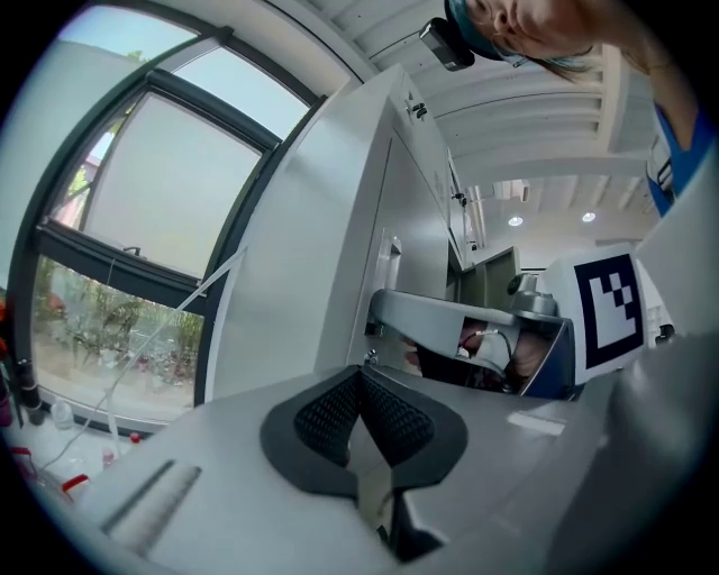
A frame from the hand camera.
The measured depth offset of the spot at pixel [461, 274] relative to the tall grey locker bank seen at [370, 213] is 0.432 meters.
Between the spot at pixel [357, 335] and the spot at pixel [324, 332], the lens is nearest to the spot at pixel [324, 332].
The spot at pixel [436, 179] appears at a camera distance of 0.347 meters.
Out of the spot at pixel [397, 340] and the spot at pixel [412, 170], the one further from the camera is the spot at pixel [412, 170].
